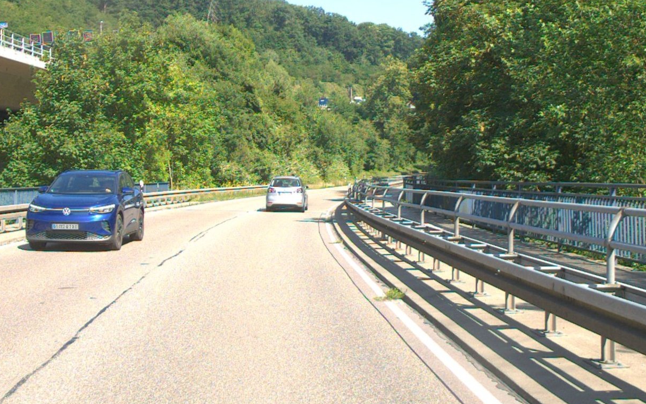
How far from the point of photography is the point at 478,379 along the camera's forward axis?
263 inches

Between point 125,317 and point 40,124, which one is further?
point 40,124

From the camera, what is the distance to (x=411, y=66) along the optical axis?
25.6 m

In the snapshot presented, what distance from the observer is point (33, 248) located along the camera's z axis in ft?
55.0

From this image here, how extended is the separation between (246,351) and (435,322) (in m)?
2.47

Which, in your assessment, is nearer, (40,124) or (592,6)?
(592,6)

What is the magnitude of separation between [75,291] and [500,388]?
20.8ft

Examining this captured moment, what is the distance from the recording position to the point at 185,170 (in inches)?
2284

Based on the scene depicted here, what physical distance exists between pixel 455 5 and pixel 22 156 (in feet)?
63.8

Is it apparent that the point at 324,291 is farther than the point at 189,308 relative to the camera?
Yes

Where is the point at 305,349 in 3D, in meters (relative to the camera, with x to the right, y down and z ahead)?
(-0.16, 1.25, 7.65)

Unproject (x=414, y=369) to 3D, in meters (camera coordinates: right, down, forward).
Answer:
(0.71, 1.26, 6.90)

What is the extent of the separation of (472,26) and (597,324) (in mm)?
21476

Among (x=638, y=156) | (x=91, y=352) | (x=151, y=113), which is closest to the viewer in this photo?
(x=91, y=352)

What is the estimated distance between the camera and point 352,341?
8.20m

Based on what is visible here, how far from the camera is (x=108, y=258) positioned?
1501cm

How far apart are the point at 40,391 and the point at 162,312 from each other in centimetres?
345

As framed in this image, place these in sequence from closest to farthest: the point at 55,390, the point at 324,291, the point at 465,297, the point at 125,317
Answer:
the point at 55,390 → the point at 125,317 → the point at 465,297 → the point at 324,291

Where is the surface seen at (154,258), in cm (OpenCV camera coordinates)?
(-302, 96, 1524)

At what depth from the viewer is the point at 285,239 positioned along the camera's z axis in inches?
794

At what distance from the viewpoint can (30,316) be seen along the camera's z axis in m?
8.86

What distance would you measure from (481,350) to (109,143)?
111ft

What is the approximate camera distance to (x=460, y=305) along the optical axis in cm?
989
